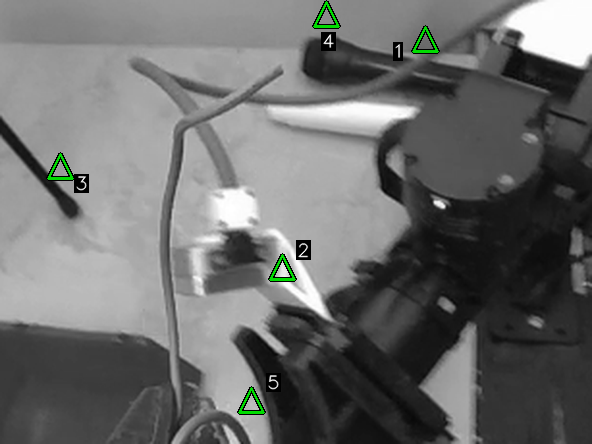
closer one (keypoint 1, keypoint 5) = keypoint 5
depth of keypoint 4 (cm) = 86.9
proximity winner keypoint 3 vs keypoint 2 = keypoint 2
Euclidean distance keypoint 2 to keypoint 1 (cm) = 59.2
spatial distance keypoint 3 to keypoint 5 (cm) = 34.8
